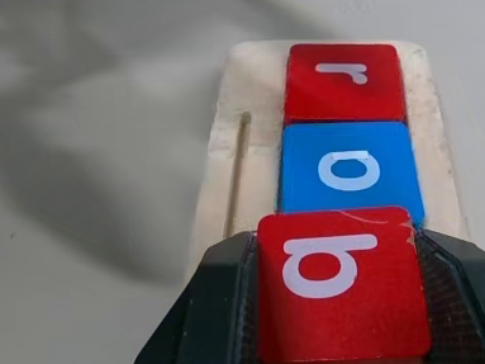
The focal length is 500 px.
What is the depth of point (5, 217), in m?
0.123
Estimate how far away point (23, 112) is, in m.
0.145
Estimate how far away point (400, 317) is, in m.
0.086
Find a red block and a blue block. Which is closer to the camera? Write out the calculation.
Red block: pixel (342, 303), depth ~ 8.8 cm
Blue block: pixel (328, 174), depth ~ 11.4 cm
Comparison: 8.8 < 11.4
Answer: red block
